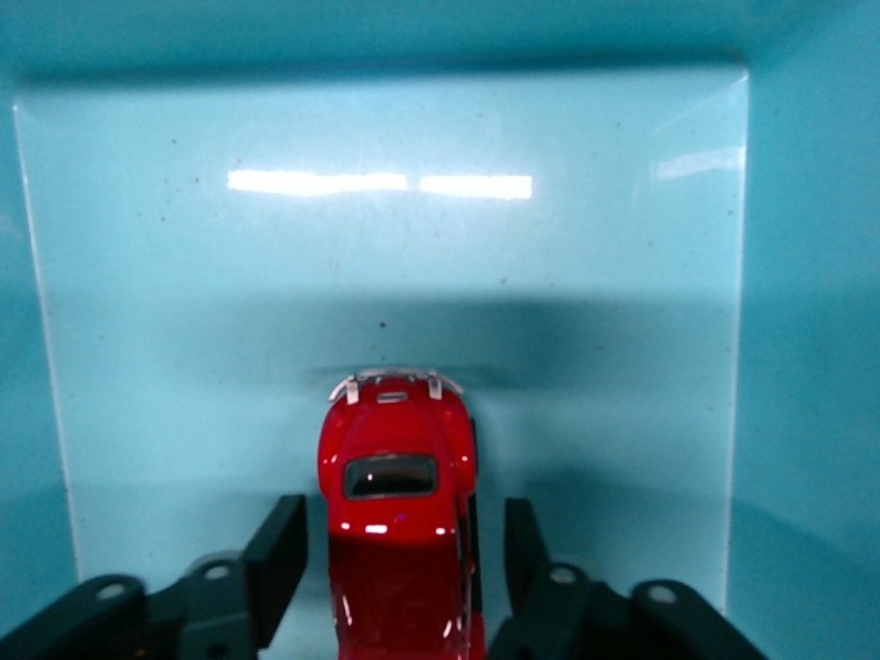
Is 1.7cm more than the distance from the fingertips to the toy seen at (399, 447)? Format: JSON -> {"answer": false}
